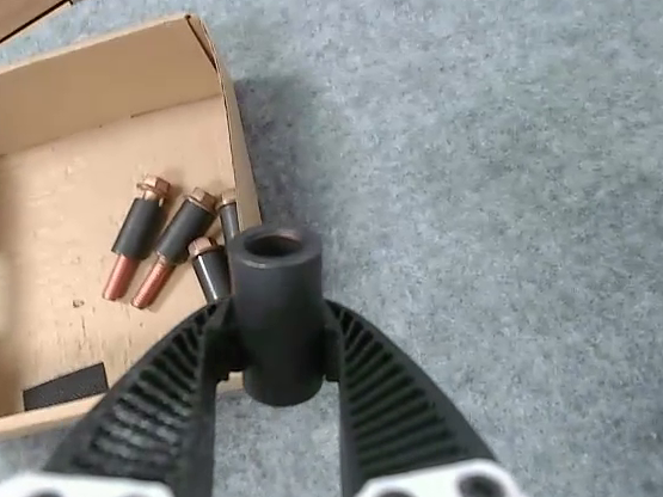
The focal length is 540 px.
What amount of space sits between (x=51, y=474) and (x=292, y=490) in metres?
0.205

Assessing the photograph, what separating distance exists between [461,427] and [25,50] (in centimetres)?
41.1

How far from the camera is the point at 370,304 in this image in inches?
11.14

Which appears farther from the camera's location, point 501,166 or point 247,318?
point 501,166

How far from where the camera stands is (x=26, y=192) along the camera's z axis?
13.56 inches

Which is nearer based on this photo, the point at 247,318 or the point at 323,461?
the point at 247,318

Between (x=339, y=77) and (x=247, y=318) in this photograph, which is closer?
(x=247, y=318)

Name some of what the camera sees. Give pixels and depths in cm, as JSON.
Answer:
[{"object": "black sleeve", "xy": [276, 287], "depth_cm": 11.2}, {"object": "cardboard box", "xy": [232, 142], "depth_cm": 26.9}]

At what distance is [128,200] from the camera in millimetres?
328

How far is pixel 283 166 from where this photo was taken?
316 mm

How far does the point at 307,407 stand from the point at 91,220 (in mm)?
176

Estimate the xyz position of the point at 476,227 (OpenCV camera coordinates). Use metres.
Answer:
(0.075, -0.011, 0.285)

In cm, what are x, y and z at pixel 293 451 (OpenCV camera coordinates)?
(-1.9, 10.0, 27.0)

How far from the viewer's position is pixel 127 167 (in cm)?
33.4

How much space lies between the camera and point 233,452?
0.275 meters

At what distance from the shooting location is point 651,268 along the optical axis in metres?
0.264

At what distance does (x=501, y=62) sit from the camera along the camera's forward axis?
0.307 m

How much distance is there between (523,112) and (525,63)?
29 millimetres
